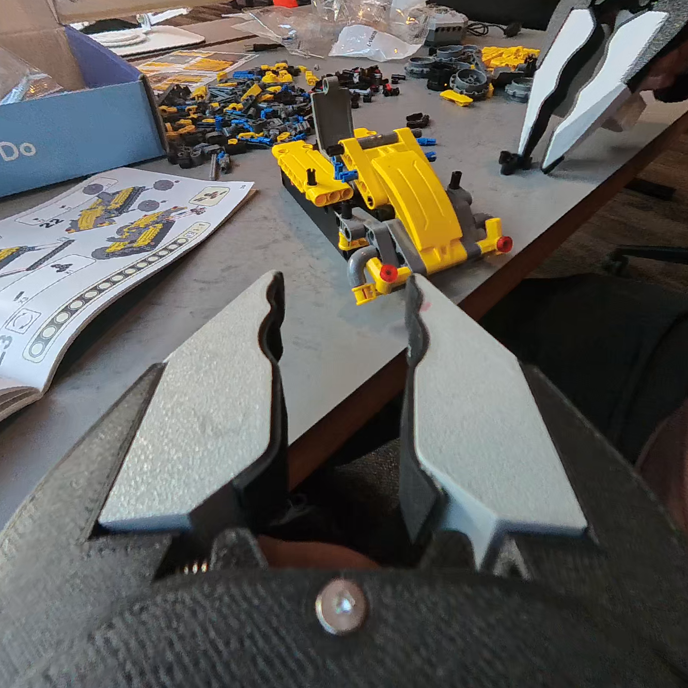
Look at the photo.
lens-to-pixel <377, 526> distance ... 0.37m
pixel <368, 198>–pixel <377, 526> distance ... 0.28m
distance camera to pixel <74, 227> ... 0.25m
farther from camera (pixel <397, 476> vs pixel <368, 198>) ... pixel <397, 476>
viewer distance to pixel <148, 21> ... 0.62m
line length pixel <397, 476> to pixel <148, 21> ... 0.90m
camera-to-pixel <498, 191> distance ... 0.28m
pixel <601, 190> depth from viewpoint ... 0.29m
